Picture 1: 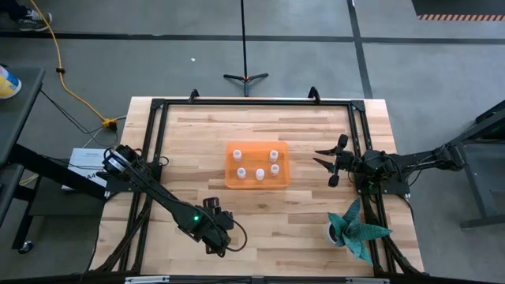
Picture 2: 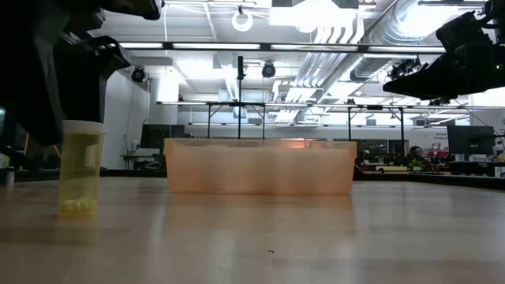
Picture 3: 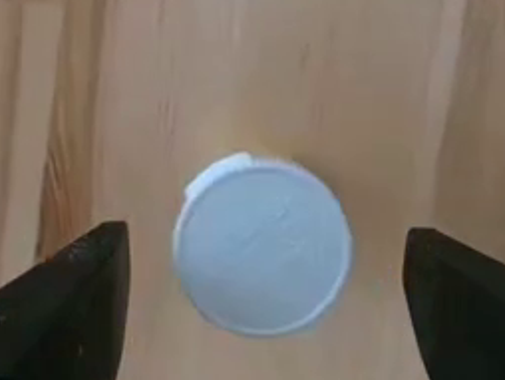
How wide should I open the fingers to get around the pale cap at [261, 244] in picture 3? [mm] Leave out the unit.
27
